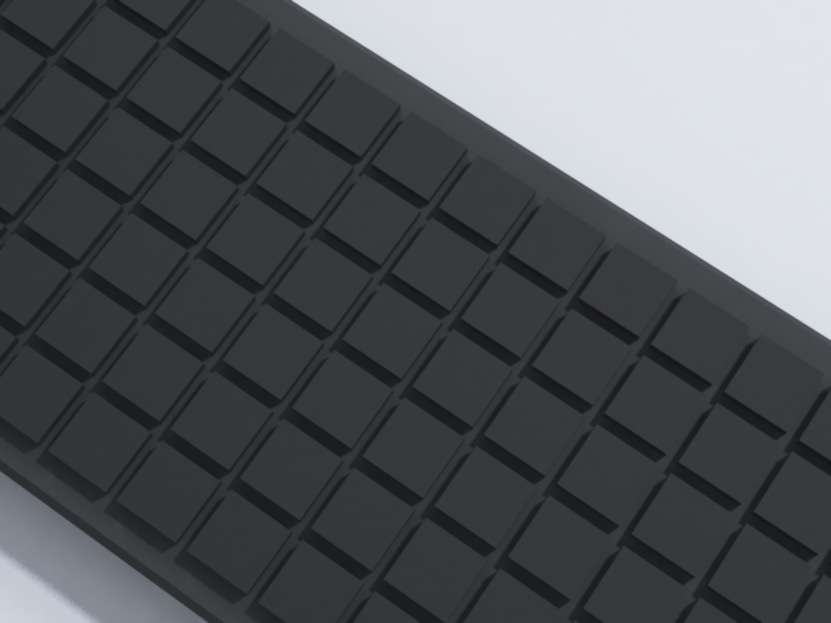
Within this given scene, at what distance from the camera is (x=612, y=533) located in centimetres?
31.5

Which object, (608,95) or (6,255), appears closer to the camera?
(6,255)

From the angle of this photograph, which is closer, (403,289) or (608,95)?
(403,289)

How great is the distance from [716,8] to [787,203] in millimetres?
54

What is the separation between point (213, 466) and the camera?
319 mm

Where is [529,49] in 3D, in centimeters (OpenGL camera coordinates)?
(2.8, 6.5, -36.3)

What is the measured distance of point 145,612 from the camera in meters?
0.324

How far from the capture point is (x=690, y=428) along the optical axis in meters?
0.321

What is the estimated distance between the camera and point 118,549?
31.5 centimetres

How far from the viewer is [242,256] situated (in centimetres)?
33.0

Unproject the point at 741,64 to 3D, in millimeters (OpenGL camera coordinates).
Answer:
(81, 61, -362)

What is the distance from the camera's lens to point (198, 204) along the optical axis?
1.096 feet

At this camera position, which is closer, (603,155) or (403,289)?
(403,289)

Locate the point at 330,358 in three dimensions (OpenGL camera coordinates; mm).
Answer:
(-19, -11, -323)

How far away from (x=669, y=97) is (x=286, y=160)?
97mm

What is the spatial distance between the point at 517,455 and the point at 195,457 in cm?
7.1

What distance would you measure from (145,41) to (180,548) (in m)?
0.120

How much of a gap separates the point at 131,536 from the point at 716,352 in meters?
0.134

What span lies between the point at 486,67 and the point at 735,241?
7.5 centimetres

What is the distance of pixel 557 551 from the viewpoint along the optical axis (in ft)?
1.019

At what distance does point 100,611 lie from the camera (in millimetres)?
324
